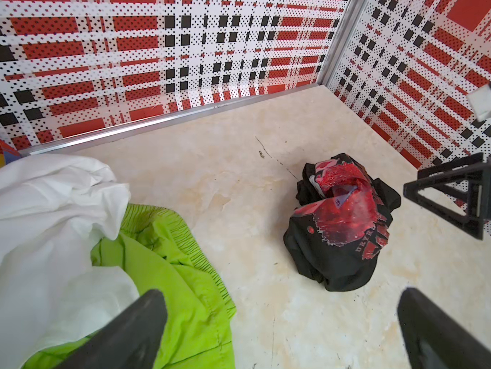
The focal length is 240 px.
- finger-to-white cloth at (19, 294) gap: 225 millimeters
